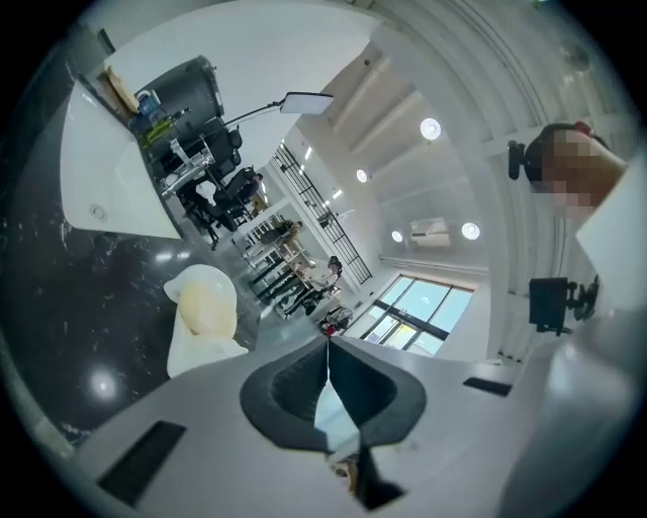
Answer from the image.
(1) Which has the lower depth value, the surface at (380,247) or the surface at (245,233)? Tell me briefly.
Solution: The surface at (245,233) is nearer the lens.
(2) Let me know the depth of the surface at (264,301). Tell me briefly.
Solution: Estimated at 8.7 ft.
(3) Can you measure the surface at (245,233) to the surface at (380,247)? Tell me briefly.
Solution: 21.4 ft or so.
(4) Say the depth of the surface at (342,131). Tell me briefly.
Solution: It's about 19.1 ft away.
